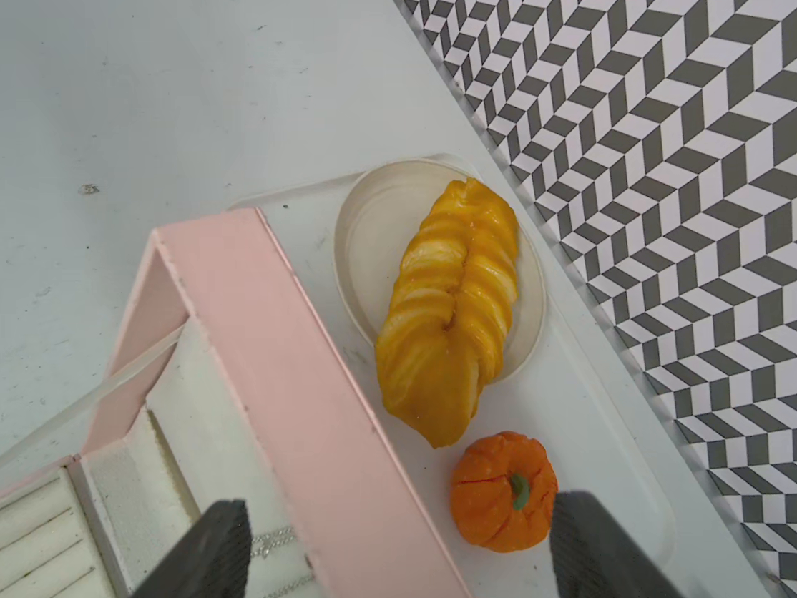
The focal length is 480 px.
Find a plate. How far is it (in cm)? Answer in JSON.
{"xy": [387, 204], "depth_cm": 44.2}
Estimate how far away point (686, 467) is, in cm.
44.3
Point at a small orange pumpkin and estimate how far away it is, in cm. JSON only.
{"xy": [501, 478], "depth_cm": 32.9}
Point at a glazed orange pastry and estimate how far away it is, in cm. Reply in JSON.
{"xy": [439, 347], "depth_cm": 33.2}
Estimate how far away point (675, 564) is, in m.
0.393
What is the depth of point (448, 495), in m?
0.349
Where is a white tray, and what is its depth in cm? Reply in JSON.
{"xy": [554, 404], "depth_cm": 41.8}
